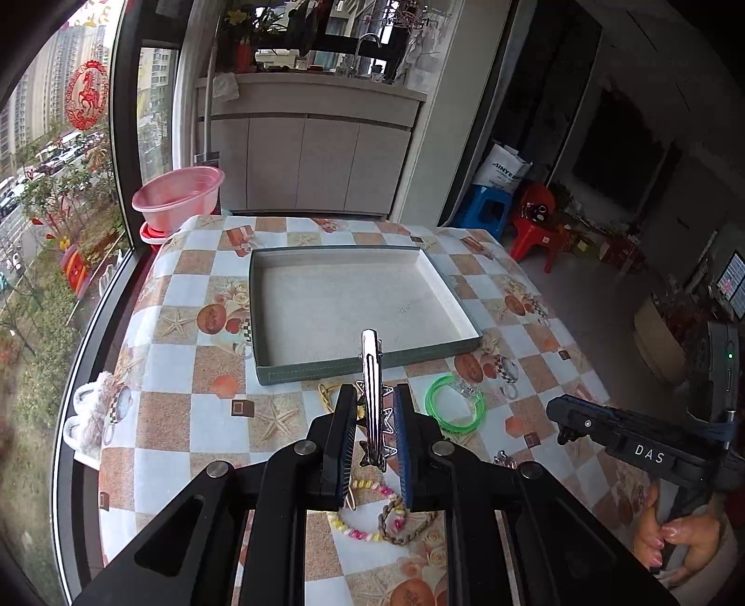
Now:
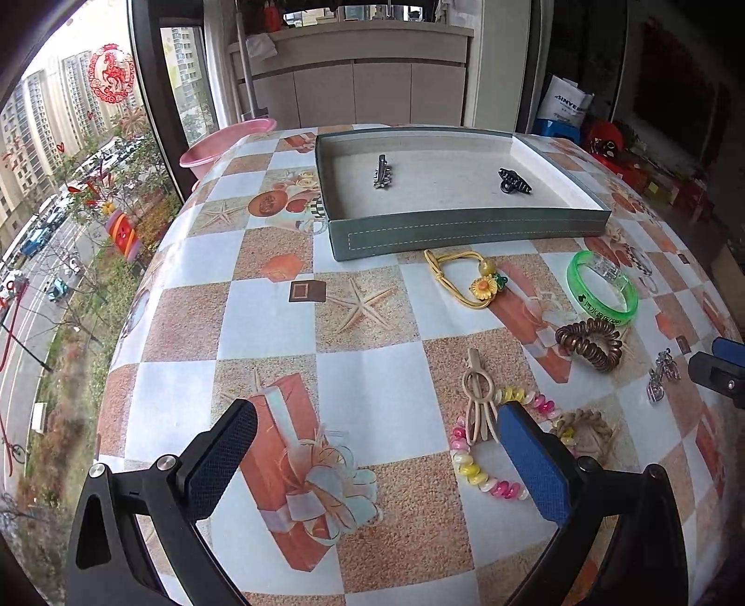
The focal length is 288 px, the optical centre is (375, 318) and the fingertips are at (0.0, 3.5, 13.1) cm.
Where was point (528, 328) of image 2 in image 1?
[383, 440]
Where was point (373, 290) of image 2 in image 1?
[284, 410]
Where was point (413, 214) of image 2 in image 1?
[310, 363]
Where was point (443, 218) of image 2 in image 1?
[333, 364]
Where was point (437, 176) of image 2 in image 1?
[344, 300]
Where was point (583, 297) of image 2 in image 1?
[432, 416]
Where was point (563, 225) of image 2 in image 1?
[434, 353]
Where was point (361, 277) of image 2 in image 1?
[277, 399]
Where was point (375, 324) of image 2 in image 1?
[285, 435]
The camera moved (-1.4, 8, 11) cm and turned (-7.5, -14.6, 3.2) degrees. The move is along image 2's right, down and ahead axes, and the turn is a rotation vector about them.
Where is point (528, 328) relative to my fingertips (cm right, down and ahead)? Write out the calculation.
In image 1: (383, 440)
Lens distortion: too large to triangulate
Estimated depth ≈ 17.2 cm
Right of the camera ≈ 10.2 cm
Down from the camera ≈ 0.6 cm
Offset = (right, down, depth) - fingertips = (10.2, 0.6, 17.2) - (0.0, 3.5, 13.1) = (10.2, -2.9, 4.1) cm
If I closed now, would that point be between the fingertips? no
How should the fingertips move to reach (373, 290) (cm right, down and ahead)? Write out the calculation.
In image 1: (284, 410)
Lens distortion: too large to triangulate
Estimated depth ≈ 19.3 cm
Right of the camera = (x - centre x) × depth / focal length = (373 - 375) × 19.3 / 288 = -0.1 cm
Down from the camera = (y - centre y) × depth / focal length = (290 - 318) × 19.3 / 288 = -1.9 cm
Offset = (right, down, depth) - fingertips = (-0.1, -1.9, 19.3) - (0.0, 3.5, 13.1) = (-0.1, -5.4, 6.2) cm
If I closed now, would that point be between the fingertips? no
